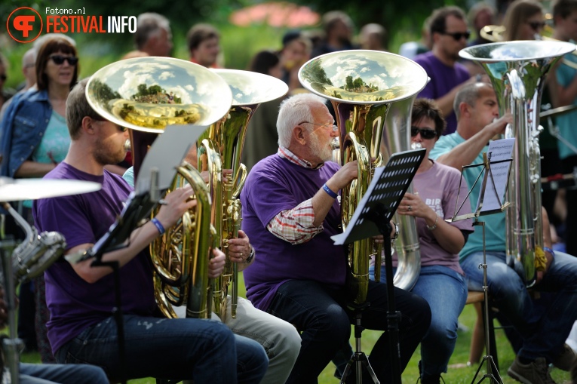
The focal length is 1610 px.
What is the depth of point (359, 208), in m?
6.93
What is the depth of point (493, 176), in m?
8.59
